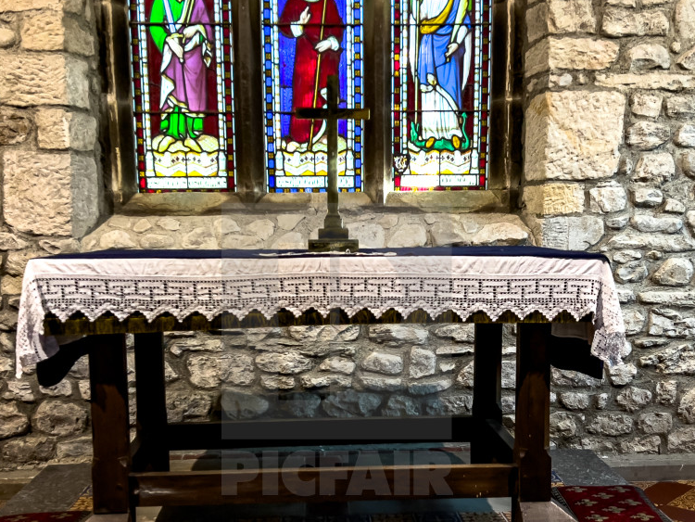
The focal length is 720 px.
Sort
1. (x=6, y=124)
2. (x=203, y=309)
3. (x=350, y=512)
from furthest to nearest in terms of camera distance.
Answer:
(x=6, y=124), (x=350, y=512), (x=203, y=309)

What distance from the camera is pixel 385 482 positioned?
2.42 meters

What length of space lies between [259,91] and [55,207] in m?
1.18

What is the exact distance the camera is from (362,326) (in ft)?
11.5

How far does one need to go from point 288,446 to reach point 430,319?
3.49 feet

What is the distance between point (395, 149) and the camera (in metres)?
3.84

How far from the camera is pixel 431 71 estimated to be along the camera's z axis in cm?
381

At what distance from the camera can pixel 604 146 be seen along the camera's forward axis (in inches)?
135

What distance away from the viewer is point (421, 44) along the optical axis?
379 cm

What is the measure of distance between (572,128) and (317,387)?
5.63 feet

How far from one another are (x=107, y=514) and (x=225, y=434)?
0.72 meters

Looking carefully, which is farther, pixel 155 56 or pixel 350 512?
pixel 155 56

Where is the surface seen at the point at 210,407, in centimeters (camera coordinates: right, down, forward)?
(-67, 71, 348)

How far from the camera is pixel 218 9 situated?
3.71 metres

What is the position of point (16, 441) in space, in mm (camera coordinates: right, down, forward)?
(-1574, 858, 3365)

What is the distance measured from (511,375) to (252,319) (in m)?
1.76

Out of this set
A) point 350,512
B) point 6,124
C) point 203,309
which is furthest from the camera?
point 6,124

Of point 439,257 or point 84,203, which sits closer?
point 439,257

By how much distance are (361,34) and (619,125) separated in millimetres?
1348

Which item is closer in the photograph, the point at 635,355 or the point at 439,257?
the point at 439,257

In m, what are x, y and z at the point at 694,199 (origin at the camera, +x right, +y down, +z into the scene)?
(1.66, -0.29, 3.50)

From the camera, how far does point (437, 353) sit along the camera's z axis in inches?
140

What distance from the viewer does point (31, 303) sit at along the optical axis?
2157mm
